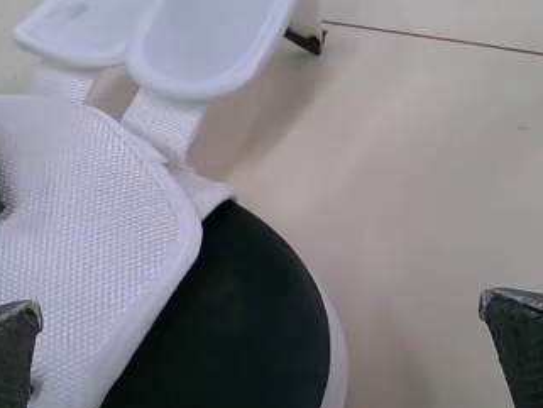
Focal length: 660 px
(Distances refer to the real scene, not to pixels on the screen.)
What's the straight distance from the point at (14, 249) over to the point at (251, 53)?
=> ~8.8 cm
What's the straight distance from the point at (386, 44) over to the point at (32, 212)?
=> ~17.3 cm
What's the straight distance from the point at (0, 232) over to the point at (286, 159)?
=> ~11.0 cm
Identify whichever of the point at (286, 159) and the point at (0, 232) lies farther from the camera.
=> the point at (286, 159)
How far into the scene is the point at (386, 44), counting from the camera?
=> ~28.2 cm
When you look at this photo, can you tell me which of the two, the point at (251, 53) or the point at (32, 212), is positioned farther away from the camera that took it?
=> the point at (251, 53)
